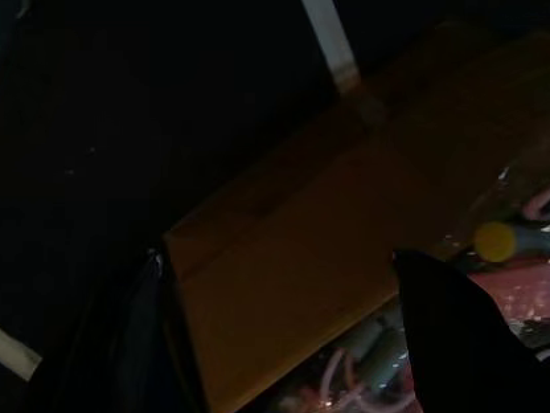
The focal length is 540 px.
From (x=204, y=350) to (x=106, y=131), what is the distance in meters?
0.287

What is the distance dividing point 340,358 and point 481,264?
148 mm

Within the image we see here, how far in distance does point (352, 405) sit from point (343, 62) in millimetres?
410

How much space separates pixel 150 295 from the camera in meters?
0.099

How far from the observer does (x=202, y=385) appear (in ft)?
1.578

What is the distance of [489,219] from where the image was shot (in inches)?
17.44

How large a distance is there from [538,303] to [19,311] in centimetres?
64.5

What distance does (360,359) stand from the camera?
0.493 meters

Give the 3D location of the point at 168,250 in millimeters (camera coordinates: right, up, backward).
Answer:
(-131, -54, -650)

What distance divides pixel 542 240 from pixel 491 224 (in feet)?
0.123

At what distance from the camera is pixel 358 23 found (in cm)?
68.1

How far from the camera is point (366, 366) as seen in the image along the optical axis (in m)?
0.491

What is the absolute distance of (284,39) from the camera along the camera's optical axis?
2.113ft

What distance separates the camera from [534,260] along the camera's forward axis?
42.2 centimetres

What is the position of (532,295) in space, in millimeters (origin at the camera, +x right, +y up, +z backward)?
(194, -67, -422)

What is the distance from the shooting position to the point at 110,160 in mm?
641

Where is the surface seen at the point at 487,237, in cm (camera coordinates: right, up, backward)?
(16.7, -2.4, -43.7)
